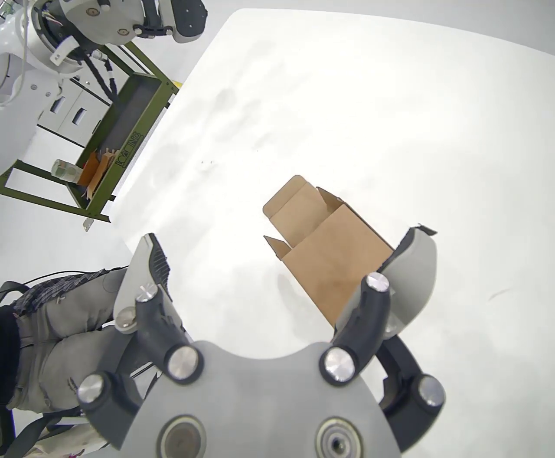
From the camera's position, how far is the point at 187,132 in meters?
0.44

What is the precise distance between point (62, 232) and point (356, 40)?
2419mm

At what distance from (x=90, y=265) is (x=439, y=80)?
1.99m

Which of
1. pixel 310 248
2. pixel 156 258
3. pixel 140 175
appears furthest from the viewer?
pixel 140 175

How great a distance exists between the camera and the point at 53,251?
1.72 meters

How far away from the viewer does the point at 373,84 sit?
11.40 inches

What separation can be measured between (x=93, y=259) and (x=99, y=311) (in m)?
1.15

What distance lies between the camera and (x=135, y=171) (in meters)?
0.49

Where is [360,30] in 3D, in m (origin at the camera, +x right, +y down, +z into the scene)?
(0.156, -0.311, 0.316)

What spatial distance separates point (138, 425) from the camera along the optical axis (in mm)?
46

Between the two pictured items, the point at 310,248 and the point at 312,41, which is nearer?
the point at 310,248

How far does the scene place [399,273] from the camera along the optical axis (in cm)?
7.6

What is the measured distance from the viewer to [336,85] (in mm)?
314

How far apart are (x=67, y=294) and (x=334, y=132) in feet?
2.69

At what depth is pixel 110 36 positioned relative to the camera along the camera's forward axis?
0.677ft

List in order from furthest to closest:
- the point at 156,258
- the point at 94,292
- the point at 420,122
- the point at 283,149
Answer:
the point at 94,292
the point at 283,149
the point at 420,122
the point at 156,258

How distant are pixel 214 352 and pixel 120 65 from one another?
1.32 metres

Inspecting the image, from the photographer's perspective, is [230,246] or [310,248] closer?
[310,248]

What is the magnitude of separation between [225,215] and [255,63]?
1.011 ft

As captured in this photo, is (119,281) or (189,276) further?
(119,281)

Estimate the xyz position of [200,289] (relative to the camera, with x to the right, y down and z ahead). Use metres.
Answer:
(-0.111, 0.118, 0.342)

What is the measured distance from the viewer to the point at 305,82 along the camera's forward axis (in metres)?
0.34

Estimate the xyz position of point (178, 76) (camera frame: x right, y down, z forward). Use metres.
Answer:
(-0.691, -1.109, 1.573)
